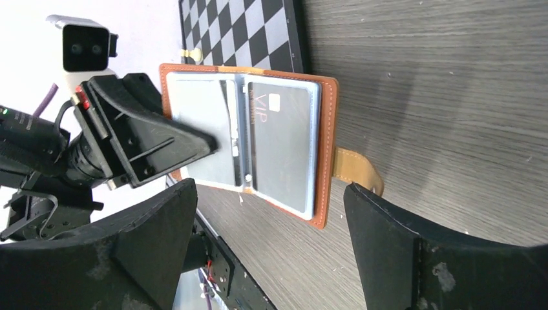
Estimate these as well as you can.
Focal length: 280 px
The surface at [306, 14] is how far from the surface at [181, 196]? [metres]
0.236

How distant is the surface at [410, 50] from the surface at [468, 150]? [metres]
0.081

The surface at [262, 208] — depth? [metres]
0.375

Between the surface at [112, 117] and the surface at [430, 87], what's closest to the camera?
surface at [430, 87]

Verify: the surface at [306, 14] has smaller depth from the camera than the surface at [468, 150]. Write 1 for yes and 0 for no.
0

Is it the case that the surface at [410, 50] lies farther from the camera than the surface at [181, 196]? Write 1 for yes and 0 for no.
1

